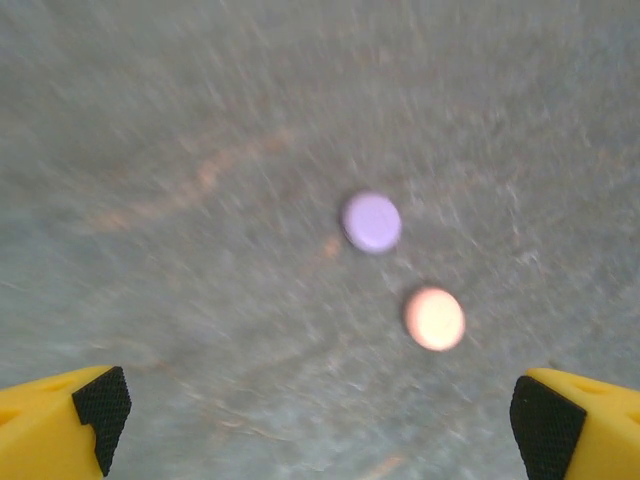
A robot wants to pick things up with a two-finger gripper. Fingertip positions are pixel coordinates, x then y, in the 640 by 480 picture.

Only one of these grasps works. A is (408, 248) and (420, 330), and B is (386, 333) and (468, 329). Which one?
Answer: B

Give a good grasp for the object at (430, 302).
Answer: [[421, 277], [434, 361]]

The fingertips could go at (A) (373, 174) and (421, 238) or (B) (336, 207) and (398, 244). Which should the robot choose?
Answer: B

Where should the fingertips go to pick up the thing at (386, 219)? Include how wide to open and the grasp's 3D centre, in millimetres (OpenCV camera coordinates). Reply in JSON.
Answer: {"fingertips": [[344, 191], [390, 261]], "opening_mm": 70, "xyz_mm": [44, -13, 331]}

